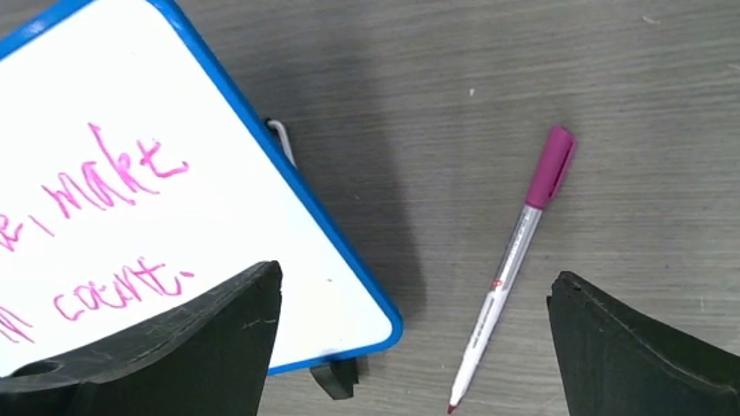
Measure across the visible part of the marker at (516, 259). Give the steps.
True span ≈ 16.0 cm
Edges: (463, 397), (566, 131)
Span in pixels = √((566 - 463)² + (397 - 131)²) = 285 px
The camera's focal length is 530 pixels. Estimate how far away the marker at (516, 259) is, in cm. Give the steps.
Distance from the camera = focal length · true span / span in pixels = 530 · 16.0 / 285 = 29.8 cm
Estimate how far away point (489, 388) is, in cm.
29.7
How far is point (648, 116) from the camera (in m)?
0.261
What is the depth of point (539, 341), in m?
0.286
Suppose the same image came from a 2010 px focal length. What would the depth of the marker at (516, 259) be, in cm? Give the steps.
Distance from the camera = focal length · true span / span in pixels = 2010 · 16.0 / 285 = 112.8 cm
